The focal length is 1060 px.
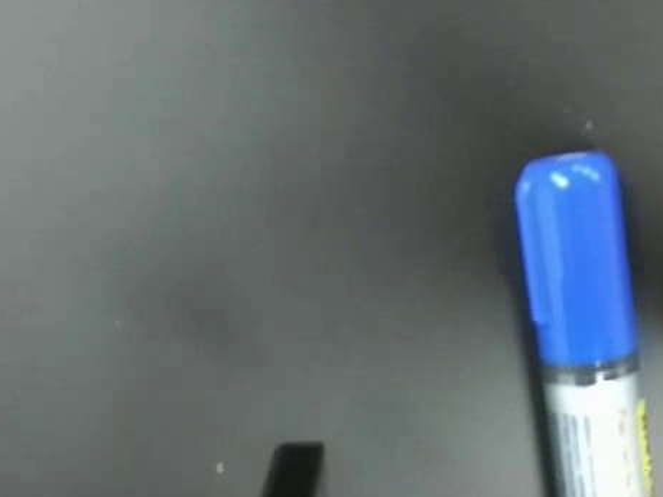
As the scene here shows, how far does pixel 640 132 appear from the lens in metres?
0.194

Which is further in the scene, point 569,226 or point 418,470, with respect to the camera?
point 418,470

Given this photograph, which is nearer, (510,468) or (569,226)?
(569,226)

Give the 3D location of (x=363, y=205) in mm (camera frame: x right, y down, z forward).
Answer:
(6, -8, 199)

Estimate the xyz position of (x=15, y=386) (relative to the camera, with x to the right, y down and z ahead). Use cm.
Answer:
(-6.1, 2.7, 20.8)

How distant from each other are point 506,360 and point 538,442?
0.018 meters

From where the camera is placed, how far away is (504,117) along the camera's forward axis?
195mm

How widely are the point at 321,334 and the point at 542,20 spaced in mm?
70

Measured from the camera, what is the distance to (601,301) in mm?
183

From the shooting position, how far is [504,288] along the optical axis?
0.200 m

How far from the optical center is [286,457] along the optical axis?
0.148 metres

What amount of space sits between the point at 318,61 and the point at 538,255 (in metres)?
0.053

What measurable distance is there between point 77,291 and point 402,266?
0.061 metres

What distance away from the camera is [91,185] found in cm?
20.2

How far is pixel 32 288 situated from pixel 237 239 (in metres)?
0.040

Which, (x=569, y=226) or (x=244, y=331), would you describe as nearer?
(x=569, y=226)

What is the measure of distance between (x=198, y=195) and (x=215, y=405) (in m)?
0.041

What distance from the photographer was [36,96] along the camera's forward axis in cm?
20.0

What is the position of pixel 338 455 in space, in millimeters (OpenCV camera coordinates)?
(1, 41, 207)

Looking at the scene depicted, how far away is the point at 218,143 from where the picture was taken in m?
0.199

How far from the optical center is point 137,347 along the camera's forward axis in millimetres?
206
